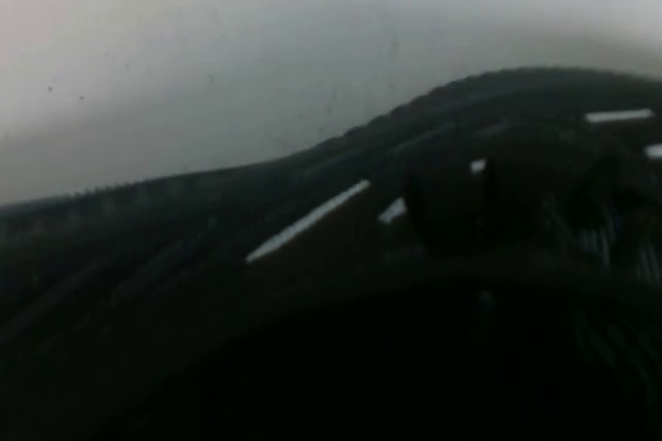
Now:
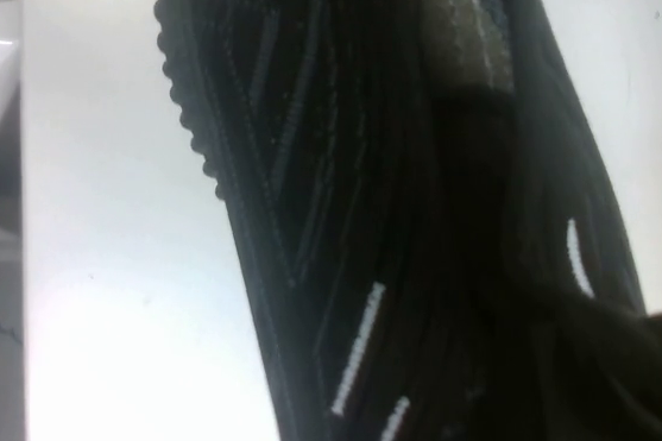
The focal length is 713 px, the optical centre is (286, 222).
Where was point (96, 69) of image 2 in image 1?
out of view
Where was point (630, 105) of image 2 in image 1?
out of view
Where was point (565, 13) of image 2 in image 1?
out of view
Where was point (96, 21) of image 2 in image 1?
out of view
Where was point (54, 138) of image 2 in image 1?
out of view
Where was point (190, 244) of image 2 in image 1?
out of view
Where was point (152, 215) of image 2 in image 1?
out of view
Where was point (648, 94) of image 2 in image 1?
out of view
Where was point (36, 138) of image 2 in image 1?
out of view
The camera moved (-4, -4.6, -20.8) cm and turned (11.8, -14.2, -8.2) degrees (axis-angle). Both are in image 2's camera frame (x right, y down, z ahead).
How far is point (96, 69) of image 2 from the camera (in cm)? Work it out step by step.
Same point in image 1: out of view, so can't triangulate
Estimated depth ≈ 41.5 cm
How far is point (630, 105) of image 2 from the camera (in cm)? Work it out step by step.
Same point in image 1: out of view, so can't triangulate
Estimated depth ≈ 41.6 cm
